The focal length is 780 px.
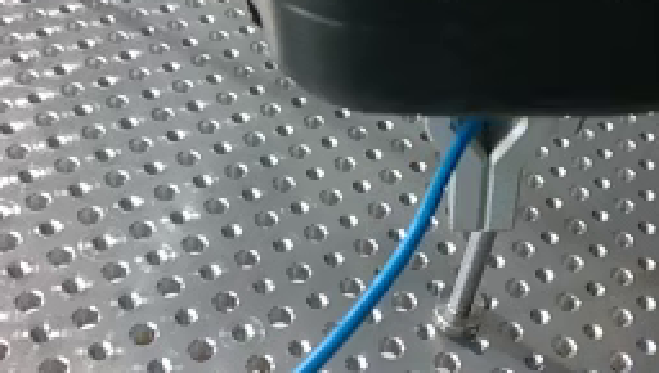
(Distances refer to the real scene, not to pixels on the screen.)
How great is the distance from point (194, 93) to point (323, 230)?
0.305 ft

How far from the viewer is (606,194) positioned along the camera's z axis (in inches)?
12.98

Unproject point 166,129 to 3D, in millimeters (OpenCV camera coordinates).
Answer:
(-68, -24, 337)

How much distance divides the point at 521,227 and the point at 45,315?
17.7 cm

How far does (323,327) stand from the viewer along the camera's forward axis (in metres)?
0.277

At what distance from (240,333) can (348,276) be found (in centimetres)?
4.4

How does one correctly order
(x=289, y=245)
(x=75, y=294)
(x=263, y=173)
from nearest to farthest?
(x=75, y=294), (x=289, y=245), (x=263, y=173)

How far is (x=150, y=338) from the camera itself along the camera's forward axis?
27.4 centimetres

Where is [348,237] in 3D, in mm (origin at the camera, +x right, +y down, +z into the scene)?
(8, 20, 304)

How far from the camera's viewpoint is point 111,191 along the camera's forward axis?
0.311m

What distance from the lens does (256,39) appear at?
0.384 m

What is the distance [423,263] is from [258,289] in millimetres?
63

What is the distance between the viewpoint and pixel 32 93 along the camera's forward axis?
1.134ft

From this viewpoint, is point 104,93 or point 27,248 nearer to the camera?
point 27,248

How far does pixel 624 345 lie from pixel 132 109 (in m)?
0.221

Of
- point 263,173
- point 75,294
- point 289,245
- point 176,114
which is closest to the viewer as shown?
point 75,294

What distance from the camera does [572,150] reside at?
347 mm

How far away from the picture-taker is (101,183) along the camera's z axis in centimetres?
31.4

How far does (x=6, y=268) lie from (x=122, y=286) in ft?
0.129

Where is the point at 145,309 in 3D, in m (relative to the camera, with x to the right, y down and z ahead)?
(-0.062, 0.042, 0.277)

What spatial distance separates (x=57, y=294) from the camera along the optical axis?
0.917ft

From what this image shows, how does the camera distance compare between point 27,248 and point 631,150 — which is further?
point 631,150

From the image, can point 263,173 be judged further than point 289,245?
Yes
